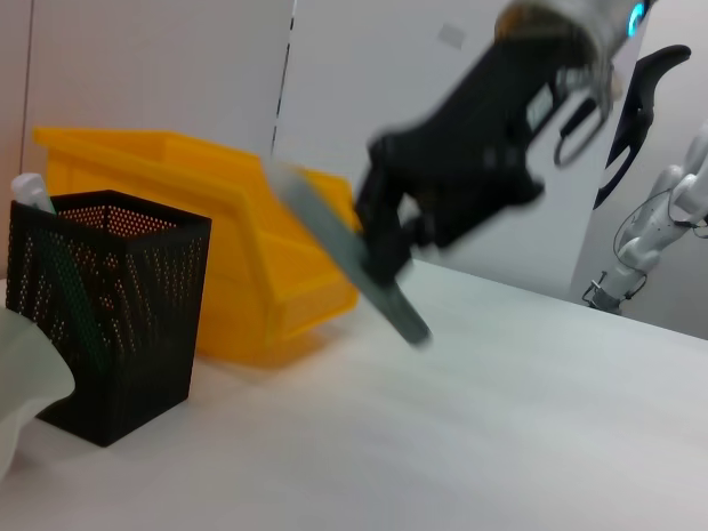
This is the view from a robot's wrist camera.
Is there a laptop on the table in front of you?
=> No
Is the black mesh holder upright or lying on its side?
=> The black mesh holder is standing upright on the table.
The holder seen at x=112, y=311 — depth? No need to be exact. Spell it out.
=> Three hundred thirty millimetres
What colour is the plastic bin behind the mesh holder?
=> Yellow-orange
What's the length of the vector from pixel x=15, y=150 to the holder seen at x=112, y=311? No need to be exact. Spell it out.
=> Two hundred fifty-nine millimetres
